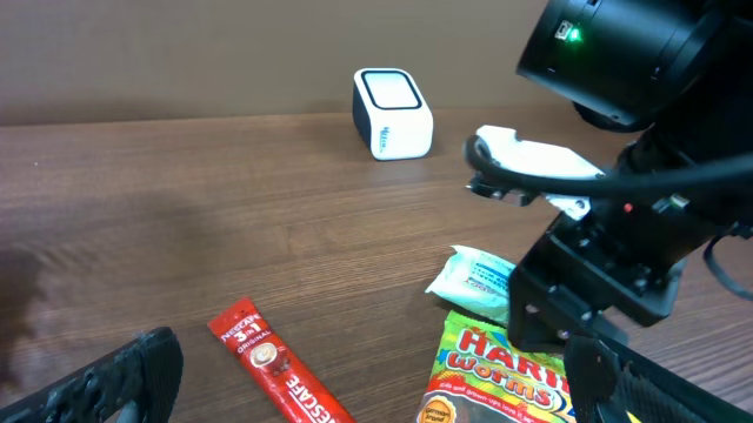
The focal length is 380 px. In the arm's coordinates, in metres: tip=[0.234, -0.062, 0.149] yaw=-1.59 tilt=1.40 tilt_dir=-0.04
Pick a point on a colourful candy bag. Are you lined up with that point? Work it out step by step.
Colourful candy bag: at (495, 382)
Spot straight below the gripper: below the image
Gap right in the image: about 0.090 m
Gap up in the image: about 0.074 m
Image right, in the arm's axes = (cos(yaw), sin(yaw)) = (cos(-1.59), sin(-1.59)) = (-0.019, -1.000)
Image up, in the arm's axes = (-sin(yaw), cos(yaw)) = (1.000, -0.019)
Move = gap right * image right + gap up * image up = 0.090 * (-0.019, -1.000) + 0.074 * (1.000, -0.019) = (0.072, -0.091) m
Goal = tip + move = (0.234, -0.062) + (0.072, -0.091) = (0.306, -0.153) m
Length of the move = sqrt(0.072^2 + (-0.091)^2) = 0.116 m
Lined up (within 0.02 m)? 0.116 >= 0.02, so no
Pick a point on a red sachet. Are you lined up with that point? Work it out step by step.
Red sachet: at (297, 391)
Spot straight below the gripper: below the image
Gap right in the image: about -0.034 m
Gap up in the image: about 0.070 m
Image right, in the arm's axes = (cos(yaw), sin(yaw)) = (cos(-1.59), sin(-1.59)) = (-0.019, -1.000)
Image up, in the arm's axes = (-sin(yaw), cos(yaw)) = (1.000, -0.019)
Move = gap right * image right + gap up * image up = -0.034 * (-0.019, -1.000) + 0.070 * (1.000, -0.019) = (0.071, 0.033) m
Goal = tip + move = (0.234, -0.062) + (0.071, 0.033) = (0.305, -0.029) m
Length of the move = sqrt(0.071^2 + 0.033^2) = 0.078 m
Lined up (within 0.02 m)? 0.078 >= 0.02, so no
